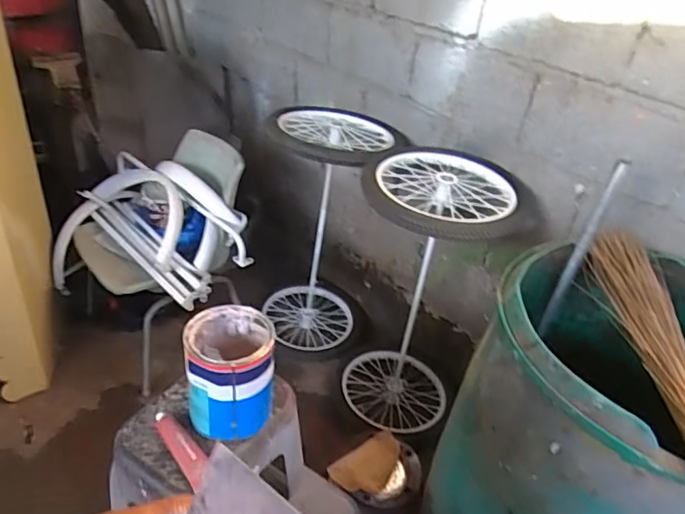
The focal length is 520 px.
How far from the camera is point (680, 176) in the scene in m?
1.144

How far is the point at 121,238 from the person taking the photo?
1794 mm

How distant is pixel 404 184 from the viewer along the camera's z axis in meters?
1.371

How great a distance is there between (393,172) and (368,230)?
75.5 cm

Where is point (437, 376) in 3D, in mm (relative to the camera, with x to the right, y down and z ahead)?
(346, 433, 1892)

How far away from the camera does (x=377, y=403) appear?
5.942 feet

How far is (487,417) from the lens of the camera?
101.9 cm

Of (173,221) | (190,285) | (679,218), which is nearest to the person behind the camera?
(679,218)

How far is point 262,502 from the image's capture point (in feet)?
1.023

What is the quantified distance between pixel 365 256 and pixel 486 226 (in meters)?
0.898

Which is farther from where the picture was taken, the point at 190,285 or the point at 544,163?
the point at 190,285

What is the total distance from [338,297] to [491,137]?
0.980 meters

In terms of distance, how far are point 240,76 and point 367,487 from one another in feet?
5.809

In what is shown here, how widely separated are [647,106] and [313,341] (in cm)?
137.6

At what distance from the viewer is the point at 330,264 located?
2.226 m

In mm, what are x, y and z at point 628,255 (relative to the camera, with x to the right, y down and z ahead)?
(607, -4, 1110)

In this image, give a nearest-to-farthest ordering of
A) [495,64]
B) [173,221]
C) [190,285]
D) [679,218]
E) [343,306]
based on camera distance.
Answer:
[679,218] < [495,64] < [190,285] < [173,221] < [343,306]

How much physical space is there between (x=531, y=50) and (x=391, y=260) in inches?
37.39

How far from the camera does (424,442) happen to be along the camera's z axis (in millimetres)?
1687

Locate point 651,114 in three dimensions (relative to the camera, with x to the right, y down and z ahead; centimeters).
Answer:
(67.6, -31.3, 114.4)

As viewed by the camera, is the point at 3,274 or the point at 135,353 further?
the point at 135,353

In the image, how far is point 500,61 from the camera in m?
1.351

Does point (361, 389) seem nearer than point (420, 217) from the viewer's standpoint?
No
